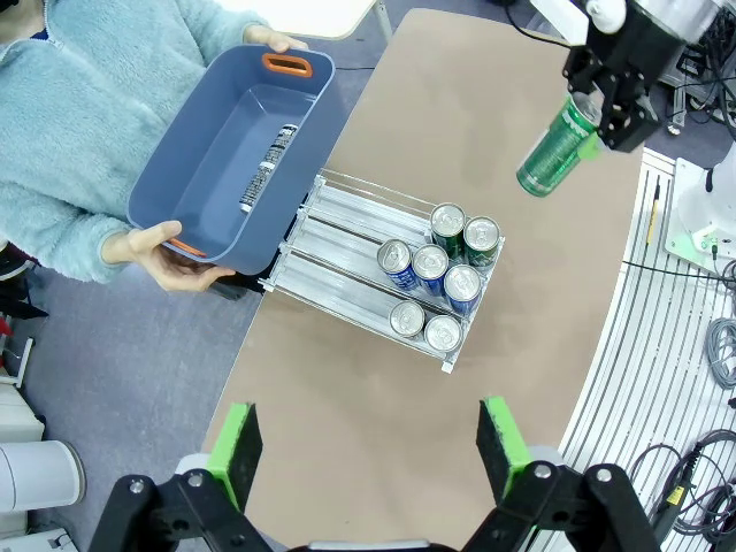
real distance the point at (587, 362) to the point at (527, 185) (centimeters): 34.6
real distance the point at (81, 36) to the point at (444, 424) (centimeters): 82.2
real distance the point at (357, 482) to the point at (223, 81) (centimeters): 70.5
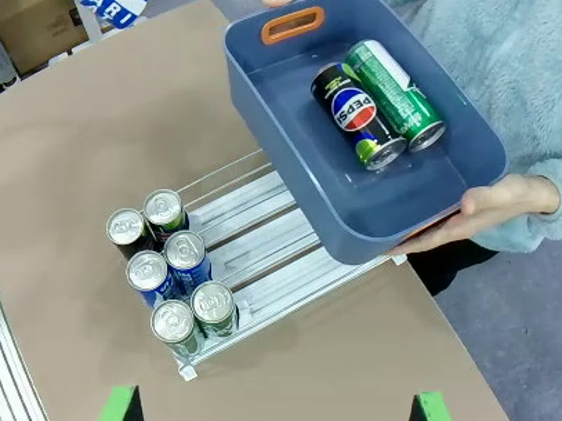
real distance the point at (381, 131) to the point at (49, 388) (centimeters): 58.6
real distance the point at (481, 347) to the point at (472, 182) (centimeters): 129.7
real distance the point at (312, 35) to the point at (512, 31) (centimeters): 24.8
